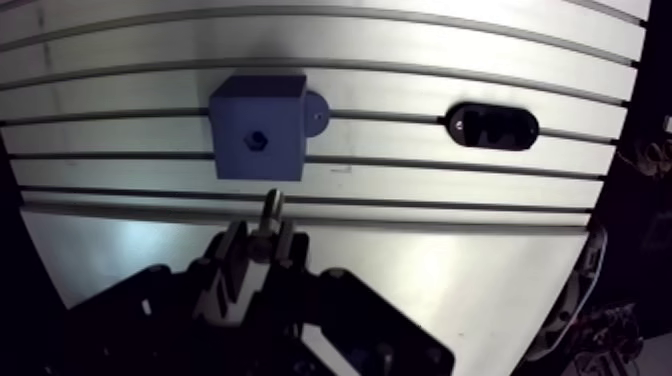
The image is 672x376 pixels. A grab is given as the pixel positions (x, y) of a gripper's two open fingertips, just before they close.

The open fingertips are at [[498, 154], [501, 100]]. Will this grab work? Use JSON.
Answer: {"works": true}

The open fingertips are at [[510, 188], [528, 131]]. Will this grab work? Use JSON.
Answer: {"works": false, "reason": "finger_hits_object"}

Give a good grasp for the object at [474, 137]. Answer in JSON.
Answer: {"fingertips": [[494, 164], [498, 89]]}

